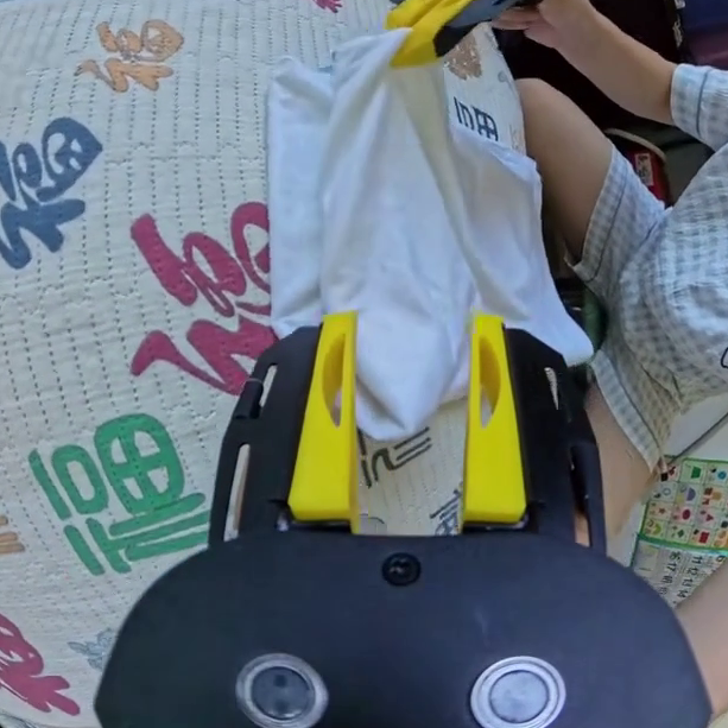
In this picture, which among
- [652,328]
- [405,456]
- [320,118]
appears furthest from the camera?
[652,328]

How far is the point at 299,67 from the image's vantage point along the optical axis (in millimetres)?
208

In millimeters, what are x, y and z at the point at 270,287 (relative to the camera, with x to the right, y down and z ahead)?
(-65, -50, 221)

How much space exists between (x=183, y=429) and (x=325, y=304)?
12.6 cm

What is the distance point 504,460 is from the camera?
0.072 m

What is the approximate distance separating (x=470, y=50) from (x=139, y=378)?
0.575 m

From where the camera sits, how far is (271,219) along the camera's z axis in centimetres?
21.3

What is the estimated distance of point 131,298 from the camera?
6.73 inches

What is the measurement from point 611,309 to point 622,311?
2.42 inches

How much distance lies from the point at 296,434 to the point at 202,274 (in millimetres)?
157

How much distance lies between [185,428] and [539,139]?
65.3 cm

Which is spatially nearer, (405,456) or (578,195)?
(405,456)

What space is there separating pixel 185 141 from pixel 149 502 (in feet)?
0.760

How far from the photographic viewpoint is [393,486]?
295mm

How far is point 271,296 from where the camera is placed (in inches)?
8.74

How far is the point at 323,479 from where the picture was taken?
0.242ft

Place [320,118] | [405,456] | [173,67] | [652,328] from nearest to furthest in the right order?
[173,67] → [320,118] → [405,456] → [652,328]

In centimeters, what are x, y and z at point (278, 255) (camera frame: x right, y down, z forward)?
(-6.0, -7.2, 21.8)

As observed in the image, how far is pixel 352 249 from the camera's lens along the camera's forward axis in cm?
22.7

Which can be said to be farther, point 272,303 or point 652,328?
point 652,328

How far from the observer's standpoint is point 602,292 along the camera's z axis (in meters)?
0.583

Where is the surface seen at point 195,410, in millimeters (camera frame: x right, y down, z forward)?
(-106, 32, 199)

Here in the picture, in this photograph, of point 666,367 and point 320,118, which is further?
point 666,367
